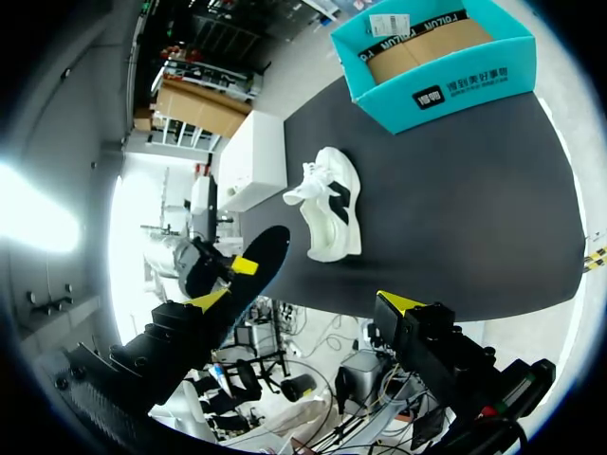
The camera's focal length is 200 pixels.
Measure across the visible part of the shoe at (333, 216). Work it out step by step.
Physical span: about 23.7 cm
Edges: (310, 163), (349, 253)
Apparent span = sqrt((349 - 310)^2 + (253 - 163)^2) = 98 px
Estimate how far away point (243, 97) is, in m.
3.02
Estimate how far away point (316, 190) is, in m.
0.43
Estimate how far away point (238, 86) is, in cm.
281.2
